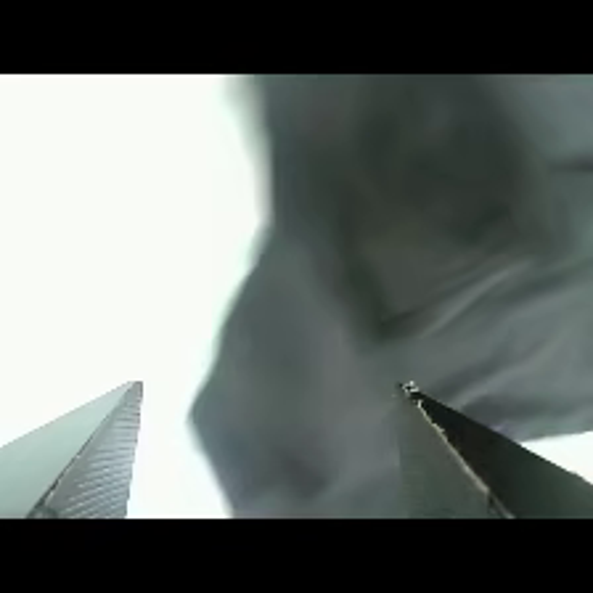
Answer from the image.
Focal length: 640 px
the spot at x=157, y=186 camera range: 8.7 inches
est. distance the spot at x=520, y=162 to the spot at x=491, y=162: 0.8 inches
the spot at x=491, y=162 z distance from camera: 11.8 inches
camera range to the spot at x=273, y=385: 10.9 inches
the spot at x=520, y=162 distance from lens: 12.3 inches
